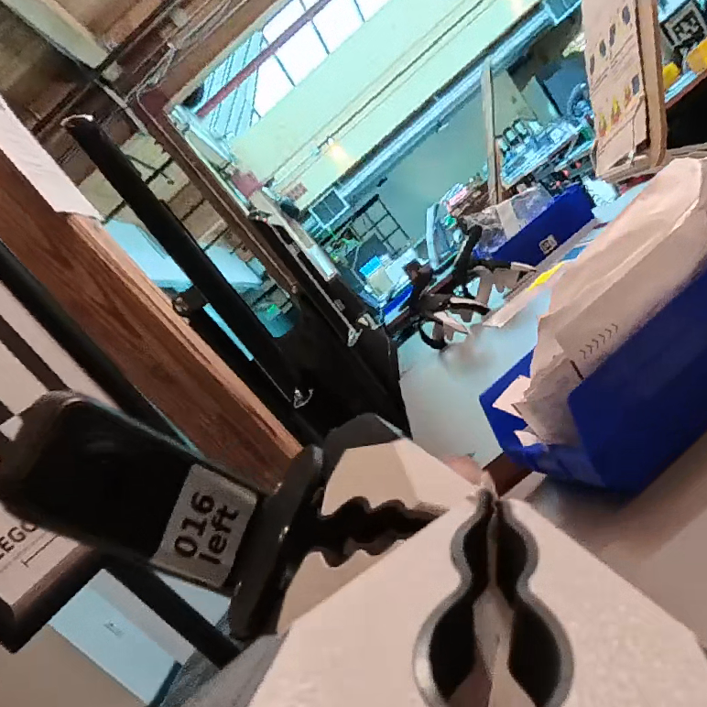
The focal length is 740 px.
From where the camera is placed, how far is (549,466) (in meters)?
0.617

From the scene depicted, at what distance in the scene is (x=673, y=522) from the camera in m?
0.469

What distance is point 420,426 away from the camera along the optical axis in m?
1.271

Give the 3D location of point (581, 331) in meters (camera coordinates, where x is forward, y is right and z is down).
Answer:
(0.534, 0.167, -0.013)

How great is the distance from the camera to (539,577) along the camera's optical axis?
3.95 inches

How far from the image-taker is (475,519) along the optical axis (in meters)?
0.117

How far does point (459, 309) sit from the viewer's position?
6.184 feet

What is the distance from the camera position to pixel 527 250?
78.93 inches

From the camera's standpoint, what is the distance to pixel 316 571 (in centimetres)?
21.6

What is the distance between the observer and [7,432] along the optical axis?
635 millimetres
